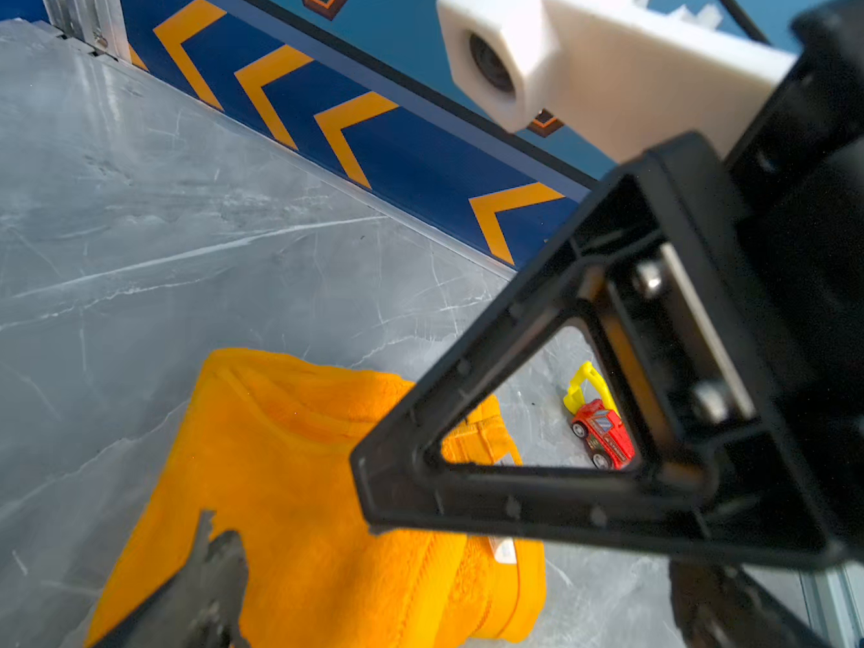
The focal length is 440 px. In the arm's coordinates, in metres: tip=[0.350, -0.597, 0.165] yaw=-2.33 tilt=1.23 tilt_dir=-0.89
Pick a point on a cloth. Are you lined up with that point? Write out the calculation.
Cloth: pixel (356, 606)
Where the gripper would land, going straight down: (463, 552)
Gap right in the picture ≈ -0.011 m
Gap up in the picture ≈ 0.002 m
Picture right, in the arm's axes = (cos(yaw), sin(yaw)) = (cos(-2.33), sin(-2.33)) = (-0.688, -0.725)
Picture up, in the arm's axes = (-sin(yaw), cos(yaw)) = (0.725, -0.688)
Move = gap right × picture right + gap up × picture up = -0.011 × (-0.688, -0.725) + 0.002 × (0.725, -0.688) = (0.009, 0.007) m
New position = tip + move = (0.350, -0.597) + (0.009, 0.007) = (0.359, -0.590) m
Length of the move = √(0.009² + 0.007²) = 0.011 m
Lined up (within 0.02 m)? 0.011 < 0.02, so yes
